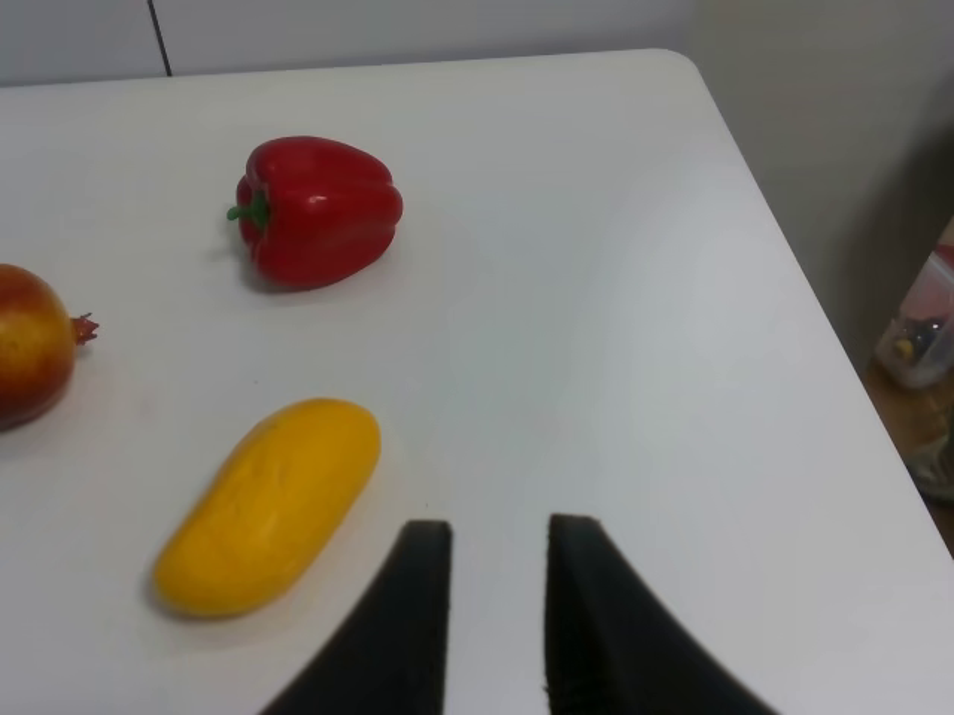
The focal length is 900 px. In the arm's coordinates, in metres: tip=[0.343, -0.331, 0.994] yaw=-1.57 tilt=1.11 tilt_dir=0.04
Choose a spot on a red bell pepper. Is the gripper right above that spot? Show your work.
Red bell pepper: pixel (319, 207)
Where the gripper would land: below the picture
Gap right in the picture ≈ -0.100 m
Gap up in the picture ≈ 0.326 m
Picture right, in the arm's axes = (cos(yaw), sin(yaw)) = (cos(-1.57), sin(-1.57)) = (0.001, -1.000)
Picture up, in the arm's axes = (-sin(yaw), cos(yaw)) = (1.000, 0.001)
Move = gap right · picture right + gap up · picture up = -0.100 · (0.001, -1.000) + 0.326 · (1.000, 0.001) = (0.326, 0.100) m
New position = tip + move = (0.343, -0.331) + (0.326, 0.100) = (0.669, -0.231) m
Distance to move = √(0.326² + 0.100²) = 0.341 m
Lined up (within 0.02 m)? 0.341 ≥ 0.02, so no
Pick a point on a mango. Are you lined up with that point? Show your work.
Mango: pixel (270, 504)
Where the gripper would land: below the picture
Gap right in the picture ≈ -0.105 m
Gap up in the picture ≈ 0.151 m
Picture right, in the arm's axes = (cos(yaw), sin(yaw)) = (cos(-1.57), sin(-1.57)) = (0.001, -1.000)
Picture up, in the arm's axes = (-sin(yaw), cos(yaw)) = (1.000, 0.001)
Move = gap right · picture right + gap up · picture up = -0.105 · (0.001, -1.000) + 0.151 · (1.000, 0.001) = (0.151, 0.105) m
New position = tip + move = (0.343, -0.331) + (0.151, 0.105) = (0.494, -0.226) m
Distance to move = √(0.151² + 0.105²) = 0.184 m
Lined up (within 0.02 m)? 0.184 ≥ 0.02, so no
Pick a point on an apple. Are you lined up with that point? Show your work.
Apple: pixel (29, 346)
Where the gripper would land: below the picture
Gap right in the picture ≈ -0.228 m
Gap up in the picture ≈ 0.232 m
Picture right, in the arm's axes = (cos(yaw), sin(yaw)) = (cos(-1.57), sin(-1.57)) = (0.001, -1.000)
Picture up, in the arm's axes = (-sin(yaw), cos(yaw)) = (1.000, 0.001)
Move = gap right · picture right + gap up · picture up = -0.228 · (0.001, -1.000) + 0.232 · (1.000, 0.001) = (0.232, 0.228) m
New position = tip + move = (0.343, -0.331) + (0.232, 0.228) = (0.575, -0.103) m
Distance to move = √(0.232² + 0.228²) = 0.325 m
Lined up (within 0.02 m)? 0.325 ≥ 0.02, so no
